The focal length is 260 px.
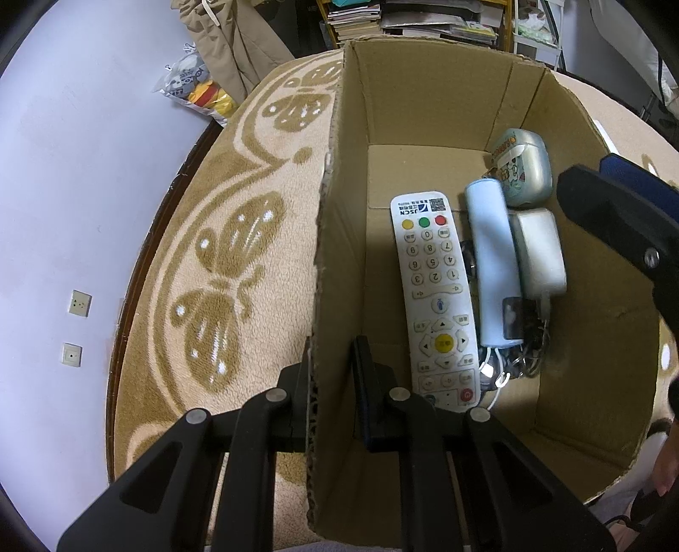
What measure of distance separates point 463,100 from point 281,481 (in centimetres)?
31.8

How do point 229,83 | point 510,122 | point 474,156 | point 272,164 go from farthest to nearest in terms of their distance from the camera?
1. point 229,83
2. point 272,164
3. point 474,156
4. point 510,122

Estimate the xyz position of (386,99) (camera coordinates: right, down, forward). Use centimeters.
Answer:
(3.7, -12.9, 15.6)

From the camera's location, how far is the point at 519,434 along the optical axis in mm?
123

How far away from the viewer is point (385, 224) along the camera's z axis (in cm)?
18.5

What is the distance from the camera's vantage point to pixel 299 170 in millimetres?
244

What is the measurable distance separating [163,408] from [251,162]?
29.4 centimetres

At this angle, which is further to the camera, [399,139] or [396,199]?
[399,139]

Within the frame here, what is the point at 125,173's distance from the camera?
67.6 cm

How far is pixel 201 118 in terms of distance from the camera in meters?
0.897

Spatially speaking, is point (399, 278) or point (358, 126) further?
point (399, 278)

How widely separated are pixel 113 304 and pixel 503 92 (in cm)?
119.6

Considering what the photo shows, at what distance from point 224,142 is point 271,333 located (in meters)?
0.288

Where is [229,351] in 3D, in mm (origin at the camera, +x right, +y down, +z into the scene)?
(-90, 63, 204)

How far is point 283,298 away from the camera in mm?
203

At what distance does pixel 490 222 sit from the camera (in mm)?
142

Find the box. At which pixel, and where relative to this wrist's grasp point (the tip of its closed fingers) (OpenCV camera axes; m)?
(424, 106), offset (0.066, -0.162, 0.026)

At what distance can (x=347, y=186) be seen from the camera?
108 mm
